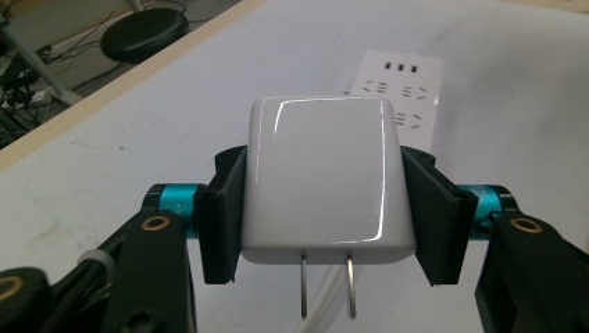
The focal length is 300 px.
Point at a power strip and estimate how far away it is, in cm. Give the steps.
Pixel: (399, 86)
Edges: (349, 90), (437, 105)
Size in the image = sqrt((437 - 349)^2 + (105 - 90)^2) = 89 px
Real size ≈ 8.6 cm
Depth = focal length * real size / size in the image = 300 * 8.6 / 89 = 29.0 cm
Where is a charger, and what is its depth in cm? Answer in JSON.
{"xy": [322, 178], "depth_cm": 9.4}
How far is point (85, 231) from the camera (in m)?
0.274
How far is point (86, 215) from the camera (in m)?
0.285
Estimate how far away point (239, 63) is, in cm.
42.4
